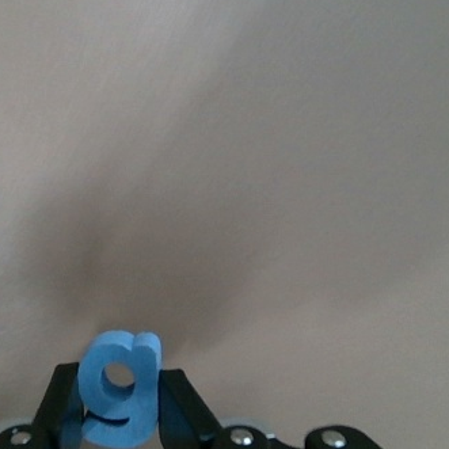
- Give your best guess for how wide the small blue character is. Use mm. Just the number.
= 23
- Give an estimate of the overall length of the small blue character. Use mm. Just the number.
= 34
- What distance is the small blue character from the camera at? Use mm. Just the number.
= 153
